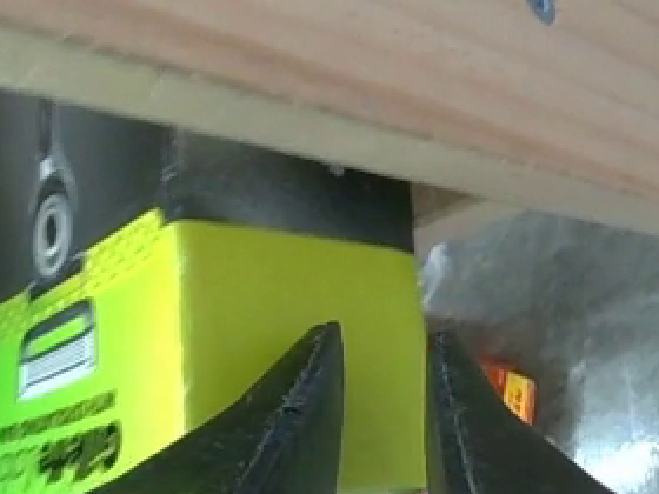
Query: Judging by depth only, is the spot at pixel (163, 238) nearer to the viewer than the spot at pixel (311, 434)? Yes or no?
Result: no
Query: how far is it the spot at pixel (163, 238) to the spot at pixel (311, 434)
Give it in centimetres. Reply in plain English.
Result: About 4.4 centimetres apart.
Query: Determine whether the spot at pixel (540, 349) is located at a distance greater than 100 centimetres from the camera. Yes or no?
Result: no
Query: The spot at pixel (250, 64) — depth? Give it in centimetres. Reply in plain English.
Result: About 12.0 centimetres.
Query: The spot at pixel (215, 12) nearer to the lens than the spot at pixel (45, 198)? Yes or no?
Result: yes
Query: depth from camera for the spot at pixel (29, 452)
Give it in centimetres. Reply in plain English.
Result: Roughly 17.6 centimetres.
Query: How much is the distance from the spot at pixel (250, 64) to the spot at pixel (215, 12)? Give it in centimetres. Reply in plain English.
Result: That's roughly 0.8 centimetres.
